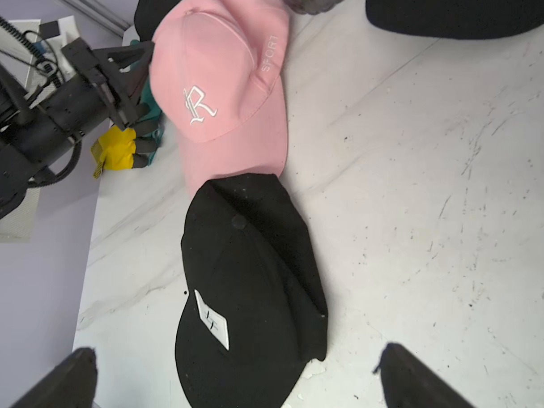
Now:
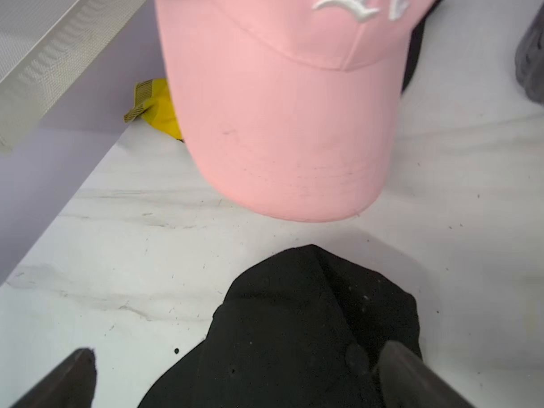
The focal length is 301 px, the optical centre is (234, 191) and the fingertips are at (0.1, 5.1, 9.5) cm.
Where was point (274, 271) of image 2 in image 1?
[193, 207]
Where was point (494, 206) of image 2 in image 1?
[305, 93]
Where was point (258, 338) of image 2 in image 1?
[196, 246]
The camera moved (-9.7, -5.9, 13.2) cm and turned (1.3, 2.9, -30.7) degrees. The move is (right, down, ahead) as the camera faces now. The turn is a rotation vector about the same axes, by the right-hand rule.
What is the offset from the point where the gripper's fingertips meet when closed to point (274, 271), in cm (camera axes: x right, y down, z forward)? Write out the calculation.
In image 1: (193, 207)
Lens distortion: small
With the camera's turn undone = (193, 207) rotated by (-1.3, -2.9, 30.7) degrees = (174, 186)
Disparity in x = 174 - 274 = -100 px
Pixels from centre = 174 - 234 = -60 px
Depth = (focal length * move right - pixels from centre * move ahead) / disparity = (301 * (-9.7) - (-60) * 13.2) / (-100) = (-2919.7 - (-792)) / (-100) = -2127.7 / (-100) = 21.3 cm
Right of the camera: about 2.8 cm
Down from the camera: about 5.3 cm
Offset = (right, down, depth) - fingertips = (2.8, 5.3, 21.3) - (0.1, 5.1, 9.5) = (2.7, 0.2, 11.8) cm
Is that point where the fingertips would close? no
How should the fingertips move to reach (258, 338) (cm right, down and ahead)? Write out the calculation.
In image 1: (196, 246)
Lens distortion: small
With the camera's turn undone = (196, 246) rotated by (-1.3, -2.9, 30.7) degrees = (156, 222)
Disparity in y = 222 - 338 = -116 px
Pixels from centre = 222 - 191 = 31 px
Depth = (focal length * move down - pixels from centre * move ahead) / disparity = (301 * (-5.9) - 31 * 13.2) / (-116) = (-1775.9 - 409.2) / (-116) = -2185.1 / (-116) = 18.8 cm
Right of the camera: about 1.5 cm
Down from the camera: about 8.6 cm
Offset = (right, down, depth) - fingertips = (1.5, 8.6, 18.8) - (0.1, 5.1, 9.5) = (1.4, 3.5, 9.3) cm
Is that point where the fingertips would close? no
